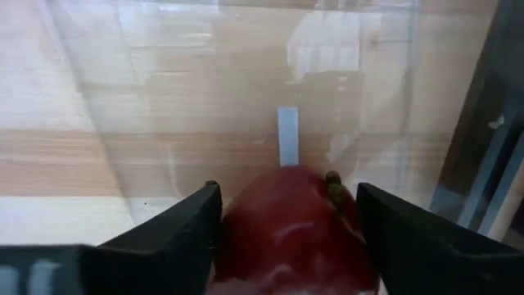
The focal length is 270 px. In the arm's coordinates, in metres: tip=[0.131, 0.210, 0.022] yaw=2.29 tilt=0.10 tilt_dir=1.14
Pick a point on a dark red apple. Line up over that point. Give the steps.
Dark red apple: pixel (291, 250)
Where the gripper would land: (290, 194)
Offset right in the picture ≈ -0.004 m
Offset up in the picture ≈ 0.000 m
Picture right, in the arm's axes = (cos(yaw), sin(yaw)) = (cos(2.29), sin(2.29)) = (-0.659, 0.752)
Picture up, in the arm's axes = (-sin(yaw), cos(yaw)) = (-0.752, -0.659)
Move = offset right × picture right + offset up × picture up = -0.004 × (-0.659, 0.752) + 0.000 × (-0.752, -0.659) = (0.003, -0.003) m
New position = tip + move = (0.131, 0.210) + (0.003, -0.003) = (0.134, 0.207) m
Distance to move = √(0.003² + (-0.003)²) = 0.004 m
Lined up to begin with (within 0.02 m)? 0.004 < 0.02, so yes
